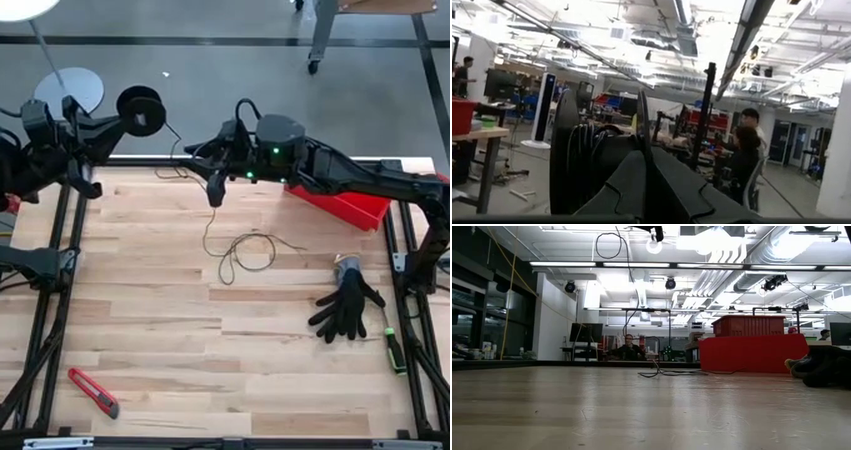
Length of the straight line joining point (787, 118) and the black disc @ (587, 163)?
A: 6.6 m
B: 3.2 m
Answer: A: 6.6 m
What distance separates point (547, 95) from the camera?
A: 1.5 m
B: 5.4 m
C: 2.3 m
D: 3.5 m
Answer: D: 3.5 m
How far is point (544, 206) from point (628, 39)?
A: 1.2 m
B: 3.6 m
C: 2.0 m
D: 0.7 m
Answer: B: 3.6 m
i need the depth for point (544, 206)
A: 3.3 m
B: 7.2 m
Answer: A: 3.3 m
How far is point (787, 118) from me, looking through this camera?
A: 6.1 m
B: 12.0 m
Answer: A: 6.1 m
The black disc @ (587, 163) or point (628, 39), farther from camera?
A: the black disc @ (587, 163)
B: point (628, 39)
Answer: B: point (628, 39)
Distance from camera to point (460, 133): does it exceed 3 m?
A: No
B: Yes
Answer: A: No
